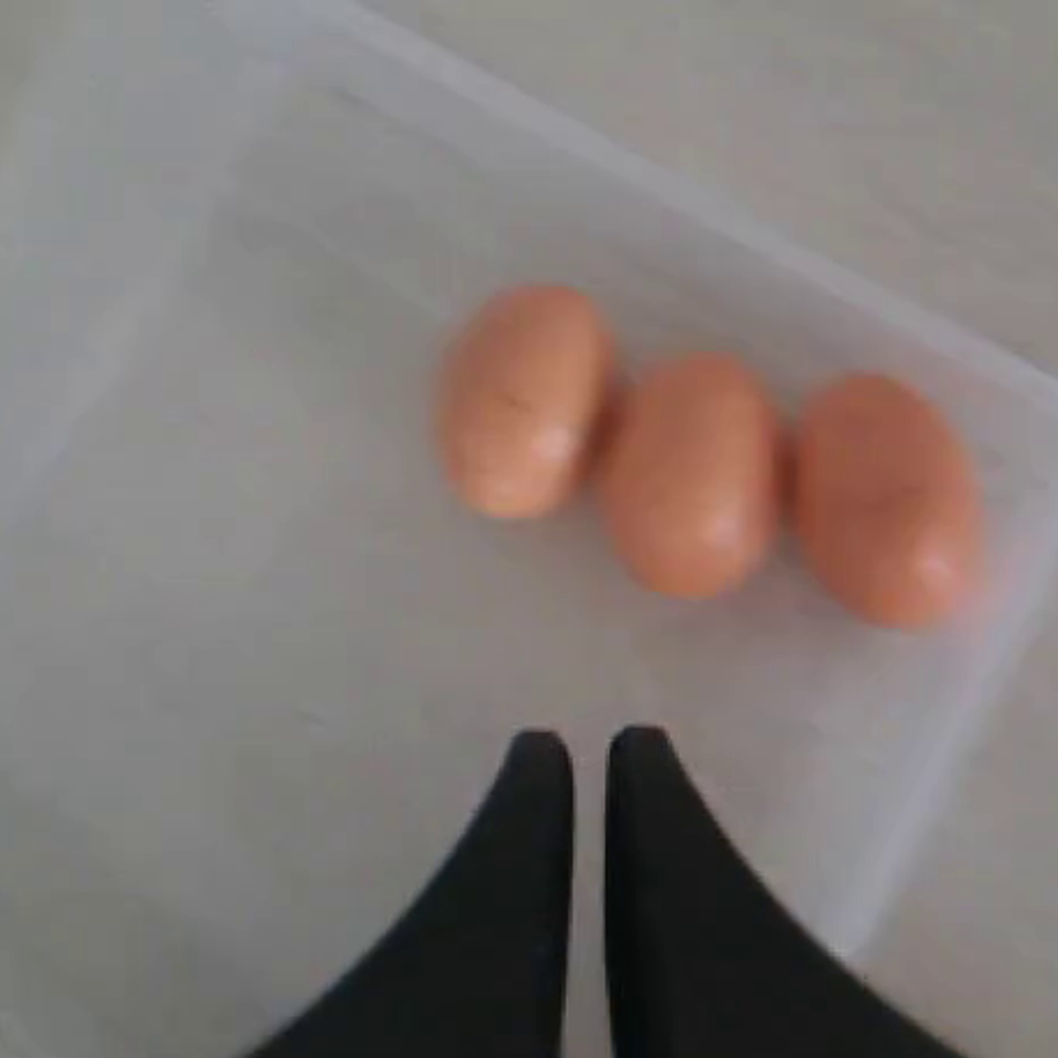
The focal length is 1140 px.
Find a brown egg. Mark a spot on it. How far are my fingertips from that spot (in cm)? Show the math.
Where the fingertips would meet: at (596, 811), depth: about 12.0 cm
Brown egg: at (890, 525), depth: about 24.6 cm
Ahead = object depth - fingertip depth = 24.6 - 12.0 = 12.6 cm
Right of the fingertips: about 6.3 cm
Down from the fingertips: about -2.8 cm
Total distance = sqrt(ahead^2 + right^2 + down^2) = sqrt(12.6^2 + 6.3^2 + (-2.8)^2) = 14.4 cm
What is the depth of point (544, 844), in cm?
9.2
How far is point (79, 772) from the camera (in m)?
0.317
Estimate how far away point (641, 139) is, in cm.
32.2
